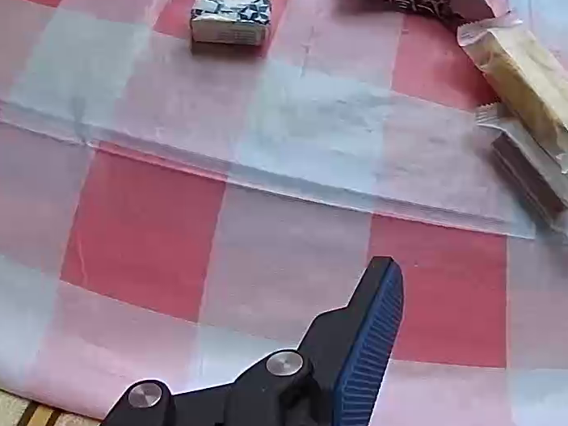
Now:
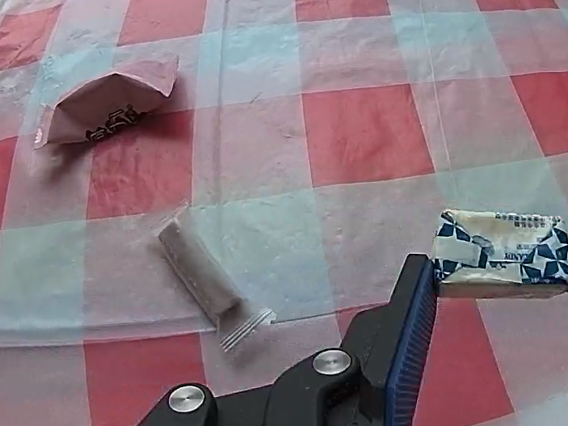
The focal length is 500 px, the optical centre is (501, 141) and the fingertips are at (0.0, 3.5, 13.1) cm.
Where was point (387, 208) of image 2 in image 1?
out of view
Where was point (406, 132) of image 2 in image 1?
out of view
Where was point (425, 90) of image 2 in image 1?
out of view
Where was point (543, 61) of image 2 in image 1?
out of view
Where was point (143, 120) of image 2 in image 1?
[451, 20]
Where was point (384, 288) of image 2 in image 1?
out of view
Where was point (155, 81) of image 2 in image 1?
out of view
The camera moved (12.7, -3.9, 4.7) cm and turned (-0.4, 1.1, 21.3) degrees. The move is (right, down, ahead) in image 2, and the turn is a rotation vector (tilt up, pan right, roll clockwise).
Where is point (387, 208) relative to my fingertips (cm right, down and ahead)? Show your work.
Same point in image 1: out of view, so can't triangulate
Estimated depth ≈ 20.8 cm
Right of the camera ≈ -4.9 cm
Down from the camera ≈ 2.9 cm
From the fingertips = (right, down, depth) − fingertips = (-4.9, 2.9, 20.8) − (0.0, 3.5, 13.1) = (-4.9, -0.6, 7.7) cm
If I closed now, would that point be between the fingertips? no
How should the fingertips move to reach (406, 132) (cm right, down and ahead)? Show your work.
Same point in image 1: out of view, so can't triangulate
Estimated depth ≈ 23.5 cm
Right of the camera = (x − centre x) × depth / focal length = (406 − 501) × 23.5 / 500 = -4.5 cm
Down from the camera = (y − centre y) × depth / focal length = (132 − 141) × 23.5 / 500 = -0.4 cm
From the fingertips = (right, down, depth) − fingertips = (-4.5, -0.4, 23.5) − (0.0, 3.5, 13.1) = (-4.5, -3.9, 10.4) cm
If I closed now, would that point be between the fingertips? no
